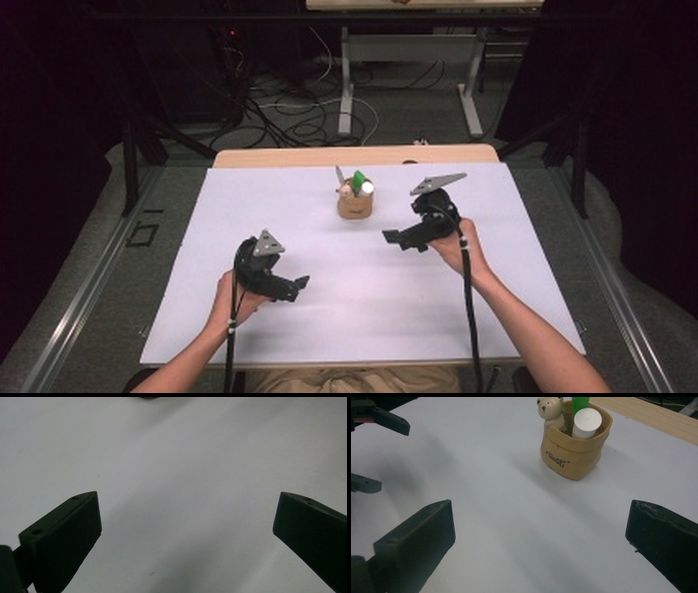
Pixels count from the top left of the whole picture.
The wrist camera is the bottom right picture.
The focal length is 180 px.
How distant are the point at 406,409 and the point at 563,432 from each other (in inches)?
15.23

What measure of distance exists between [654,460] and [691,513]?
0.089 meters

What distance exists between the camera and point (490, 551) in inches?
8.43

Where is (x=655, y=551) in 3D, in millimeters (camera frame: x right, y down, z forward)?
(55, 24, 74)

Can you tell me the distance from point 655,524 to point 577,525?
151 millimetres

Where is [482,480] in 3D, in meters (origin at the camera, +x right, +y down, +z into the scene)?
(-0.065, -0.023, 0.276)

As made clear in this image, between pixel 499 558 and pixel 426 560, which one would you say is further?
pixel 499 558

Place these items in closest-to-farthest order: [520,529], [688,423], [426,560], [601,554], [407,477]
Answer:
1. [426,560]
2. [601,554]
3. [520,529]
4. [407,477]
5. [688,423]

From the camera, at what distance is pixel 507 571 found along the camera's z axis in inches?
7.88

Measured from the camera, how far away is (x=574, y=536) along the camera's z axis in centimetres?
21.3

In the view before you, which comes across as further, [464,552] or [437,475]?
[437,475]

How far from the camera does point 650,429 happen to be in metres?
0.297

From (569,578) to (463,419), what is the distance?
351 mm

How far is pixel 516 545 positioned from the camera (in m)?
0.215

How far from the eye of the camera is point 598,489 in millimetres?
244

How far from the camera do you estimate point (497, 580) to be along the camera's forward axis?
7.72 inches

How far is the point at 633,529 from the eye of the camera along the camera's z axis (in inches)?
3.28
